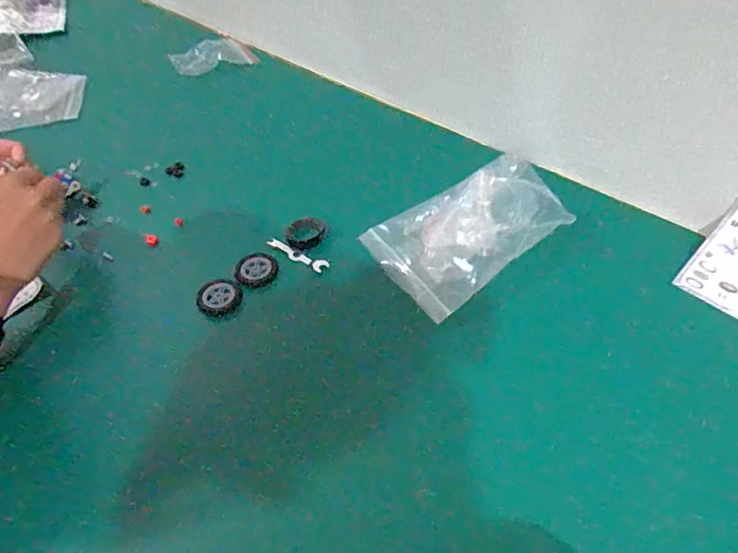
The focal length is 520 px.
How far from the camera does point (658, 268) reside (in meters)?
0.44

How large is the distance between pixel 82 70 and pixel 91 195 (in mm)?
326

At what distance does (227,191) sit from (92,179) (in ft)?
0.46

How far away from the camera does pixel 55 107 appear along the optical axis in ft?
2.16

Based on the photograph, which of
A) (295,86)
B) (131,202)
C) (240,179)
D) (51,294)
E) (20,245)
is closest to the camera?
(20,245)

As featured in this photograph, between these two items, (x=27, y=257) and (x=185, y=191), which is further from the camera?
(x=185, y=191)

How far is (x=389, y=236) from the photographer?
0.46 meters

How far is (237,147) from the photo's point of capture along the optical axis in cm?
66.0

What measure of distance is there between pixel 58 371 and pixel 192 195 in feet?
0.74

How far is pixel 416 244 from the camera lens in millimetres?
457

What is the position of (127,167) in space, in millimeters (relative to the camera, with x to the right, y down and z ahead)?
(-268, -121, 569)

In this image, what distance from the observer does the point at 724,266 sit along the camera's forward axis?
430mm

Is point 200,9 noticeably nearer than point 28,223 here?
No

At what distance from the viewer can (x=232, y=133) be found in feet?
2.19

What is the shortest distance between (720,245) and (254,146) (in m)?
0.52

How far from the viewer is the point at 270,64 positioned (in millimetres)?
746

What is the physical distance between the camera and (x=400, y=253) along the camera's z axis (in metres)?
0.46

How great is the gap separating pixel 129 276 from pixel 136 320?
0.148ft

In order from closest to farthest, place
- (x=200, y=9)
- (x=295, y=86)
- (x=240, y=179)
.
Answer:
1. (x=240, y=179)
2. (x=295, y=86)
3. (x=200, y=9)

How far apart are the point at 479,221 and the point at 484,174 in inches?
2.07

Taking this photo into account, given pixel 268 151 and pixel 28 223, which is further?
pixel 268 151

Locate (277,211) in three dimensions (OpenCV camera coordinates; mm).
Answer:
(-114, -80, 637)

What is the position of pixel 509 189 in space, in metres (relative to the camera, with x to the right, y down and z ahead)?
(0.124, -0.077, 0.461)
